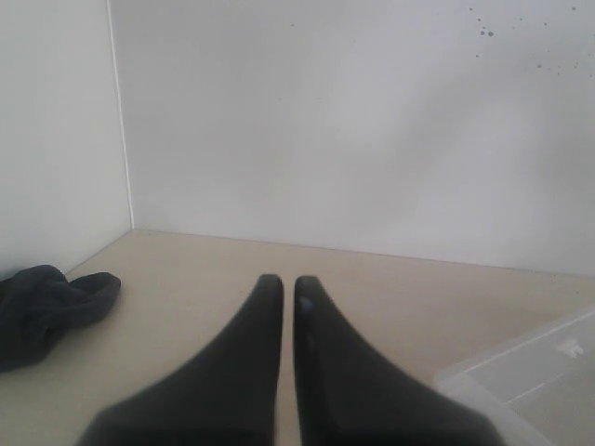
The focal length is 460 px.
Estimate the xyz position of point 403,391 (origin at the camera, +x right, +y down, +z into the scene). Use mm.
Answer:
(15, 27, 66)

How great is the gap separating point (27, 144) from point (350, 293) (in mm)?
445

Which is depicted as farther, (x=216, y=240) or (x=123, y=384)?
(x=216, y=240)

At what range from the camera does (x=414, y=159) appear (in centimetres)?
65.2

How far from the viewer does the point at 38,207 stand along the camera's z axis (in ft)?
1.96

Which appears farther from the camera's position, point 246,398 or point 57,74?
point 57,74

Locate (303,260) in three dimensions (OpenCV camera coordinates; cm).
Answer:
(1.2, 8.9, 69.9)

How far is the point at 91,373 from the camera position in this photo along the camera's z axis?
1.509ft

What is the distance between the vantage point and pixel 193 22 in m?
0.66

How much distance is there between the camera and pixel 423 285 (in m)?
0.63

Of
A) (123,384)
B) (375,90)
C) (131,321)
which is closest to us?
(123,384)

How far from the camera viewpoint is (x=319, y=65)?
63.3cm

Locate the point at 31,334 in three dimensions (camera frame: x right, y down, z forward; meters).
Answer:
(-0.265, 0.133, 0.463)

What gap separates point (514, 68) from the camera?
579mm

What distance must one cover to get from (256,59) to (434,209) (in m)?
0.34

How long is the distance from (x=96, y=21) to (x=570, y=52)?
63.1 centimetres

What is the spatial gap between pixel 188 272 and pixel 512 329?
42.7 cm

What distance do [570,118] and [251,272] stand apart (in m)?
0.47

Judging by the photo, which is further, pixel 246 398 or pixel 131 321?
pixel 131 321

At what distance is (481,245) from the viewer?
0.68 metres

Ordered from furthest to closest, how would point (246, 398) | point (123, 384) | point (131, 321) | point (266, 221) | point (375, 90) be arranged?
1. point (266, 221)
2. point (375, 90)
3. point (131, 321)
4. point (123, 384)
5. point (246, 398)

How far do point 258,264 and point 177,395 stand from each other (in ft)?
2.07

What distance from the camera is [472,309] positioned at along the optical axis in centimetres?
56.8
